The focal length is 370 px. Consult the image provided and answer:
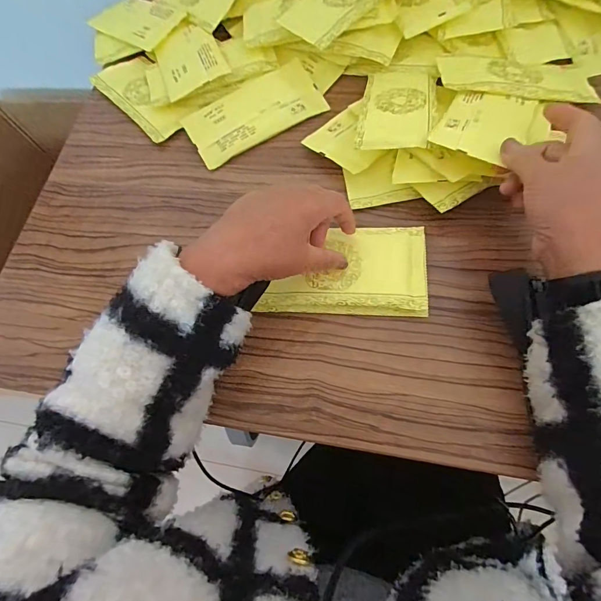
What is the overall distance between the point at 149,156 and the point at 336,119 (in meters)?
0.242

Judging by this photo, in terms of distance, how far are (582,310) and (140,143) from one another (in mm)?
510

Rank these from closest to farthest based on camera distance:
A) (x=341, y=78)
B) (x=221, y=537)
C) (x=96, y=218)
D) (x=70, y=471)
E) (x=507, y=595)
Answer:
(x=507, y=595) < (x=70, y=471) < (x=221, y=537) < (x=96, y=218) < (x=341, y=78)

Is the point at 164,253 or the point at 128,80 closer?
the point at 164,253

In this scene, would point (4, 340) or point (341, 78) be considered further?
point (341, 78)

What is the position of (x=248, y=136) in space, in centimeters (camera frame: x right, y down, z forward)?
(-6.4, -20.3, 45.3)

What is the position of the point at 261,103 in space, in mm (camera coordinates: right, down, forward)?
(-50, -250, 463)

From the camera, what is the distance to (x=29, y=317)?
15.78 inches

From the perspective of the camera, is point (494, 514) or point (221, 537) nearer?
point (221, 537)

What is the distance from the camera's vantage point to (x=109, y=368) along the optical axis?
261 millimetres

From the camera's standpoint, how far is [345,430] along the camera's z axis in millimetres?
323

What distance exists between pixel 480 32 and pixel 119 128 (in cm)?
47.6

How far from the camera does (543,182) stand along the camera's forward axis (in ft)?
0.922

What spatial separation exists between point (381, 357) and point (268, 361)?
4.19 inches

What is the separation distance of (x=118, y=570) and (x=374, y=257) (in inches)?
11.93

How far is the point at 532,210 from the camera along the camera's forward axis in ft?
0.950

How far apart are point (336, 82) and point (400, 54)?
0.290 ft

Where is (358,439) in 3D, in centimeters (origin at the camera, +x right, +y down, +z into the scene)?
(5.0, 12.2, 31.9)

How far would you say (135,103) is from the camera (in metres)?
0.498

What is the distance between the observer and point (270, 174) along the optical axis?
0.438m

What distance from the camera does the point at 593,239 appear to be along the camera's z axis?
25.9 cm

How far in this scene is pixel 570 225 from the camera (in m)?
0.269

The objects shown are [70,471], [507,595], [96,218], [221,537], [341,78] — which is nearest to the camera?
[507,595]
